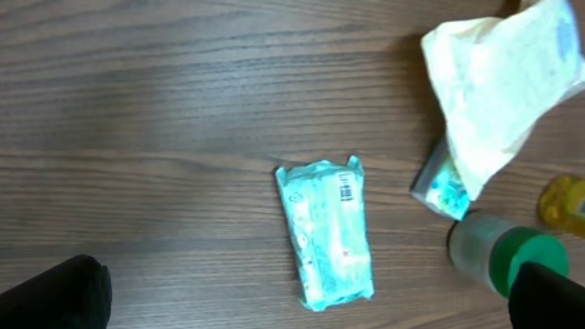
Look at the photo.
Query: Let's figure out how wide the teal packet at <321, 187> is.
Result: 6.7 centimeters
Query: What would the teal packet at <321, 187> measure tip to tip?
Result: 12.4 centimeters
